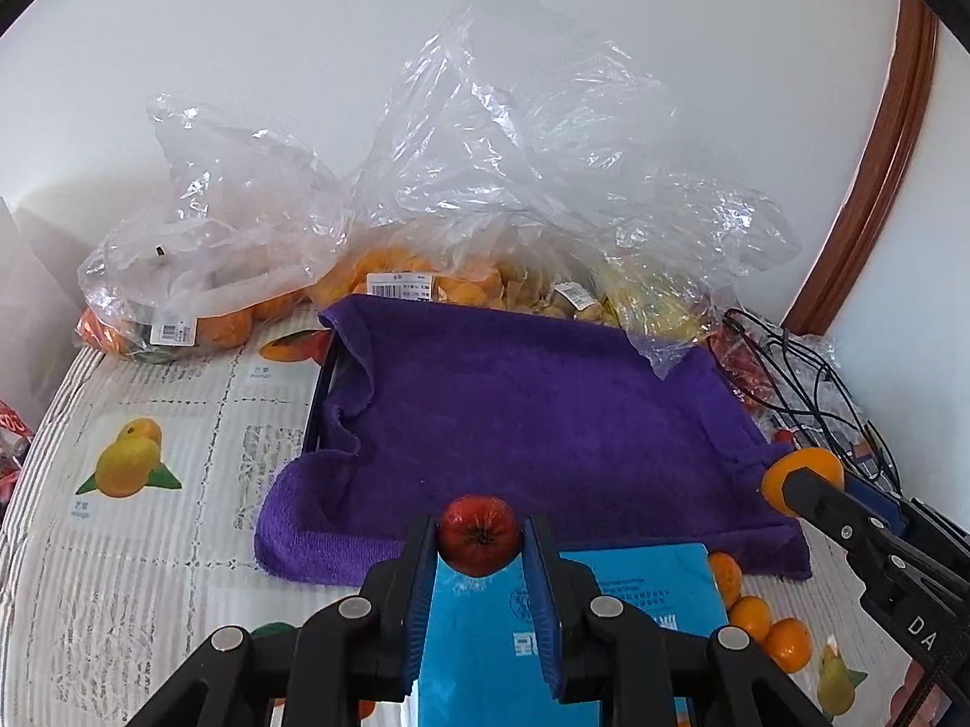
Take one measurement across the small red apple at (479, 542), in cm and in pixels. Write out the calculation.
True size ≈ 2.4 cm
Opposite edges: (479, 495), (479, 577)
Size in the image = 577 − 495 = 82 px
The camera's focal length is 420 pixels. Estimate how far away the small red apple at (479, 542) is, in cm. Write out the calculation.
Distance = focal length × true size / size in the image = 420 × 2.4 / 82 = 12.3 cm
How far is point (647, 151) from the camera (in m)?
0.22
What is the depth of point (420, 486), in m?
0.25
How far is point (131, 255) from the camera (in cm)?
19.6
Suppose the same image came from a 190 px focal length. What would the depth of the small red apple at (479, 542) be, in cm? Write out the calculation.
Distance = focal length × true size / size in the image = 190 × 2.4 / 82 = 5.6 cm
